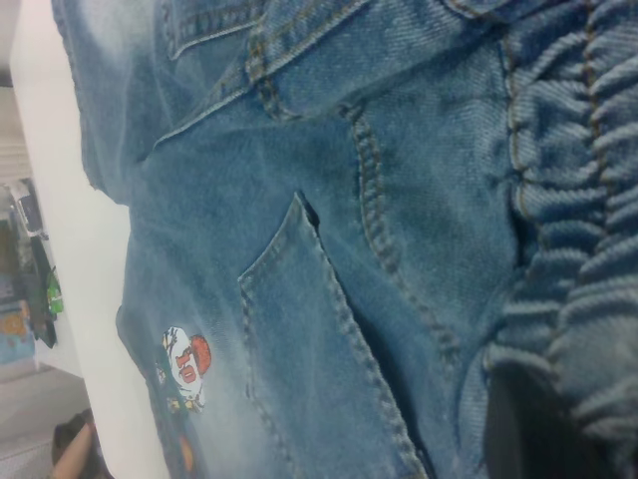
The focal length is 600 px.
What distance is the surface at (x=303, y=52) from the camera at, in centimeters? About 17.6 centimeters.
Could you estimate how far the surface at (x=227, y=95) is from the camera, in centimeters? About 21.9 centimeters.
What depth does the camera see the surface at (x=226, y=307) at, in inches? About 13.1 inches.
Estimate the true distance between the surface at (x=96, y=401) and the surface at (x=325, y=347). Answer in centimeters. About 65.9 centimeters.
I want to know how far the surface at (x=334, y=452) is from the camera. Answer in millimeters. About 265 millimeters.
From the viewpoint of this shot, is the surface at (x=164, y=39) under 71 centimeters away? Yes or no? Yes.
